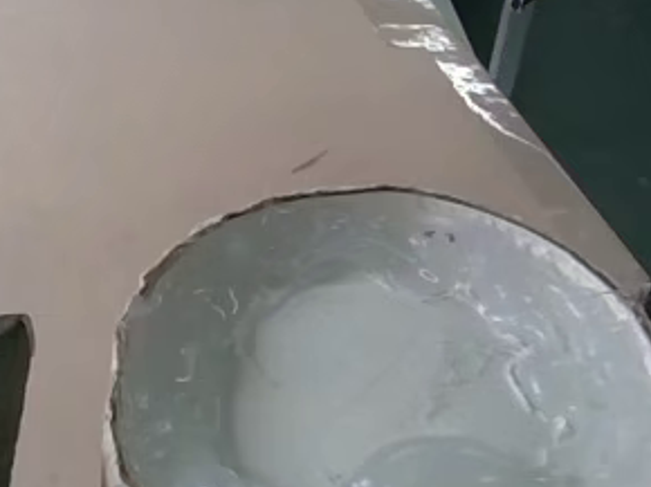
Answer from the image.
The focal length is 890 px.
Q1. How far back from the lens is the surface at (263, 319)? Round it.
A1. About 9 centimeters.

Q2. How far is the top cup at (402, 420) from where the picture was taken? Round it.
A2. About 8 centimeters.

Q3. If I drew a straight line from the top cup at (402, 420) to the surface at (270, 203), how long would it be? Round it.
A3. About 3 centimeters.

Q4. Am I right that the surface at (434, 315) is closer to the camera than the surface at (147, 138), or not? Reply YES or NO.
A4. YES.

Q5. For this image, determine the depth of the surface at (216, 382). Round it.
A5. About 8 centimeters.

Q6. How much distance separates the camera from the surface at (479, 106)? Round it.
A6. About 43 centimeters.

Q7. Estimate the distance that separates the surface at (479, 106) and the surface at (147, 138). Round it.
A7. About 16 centimeters.

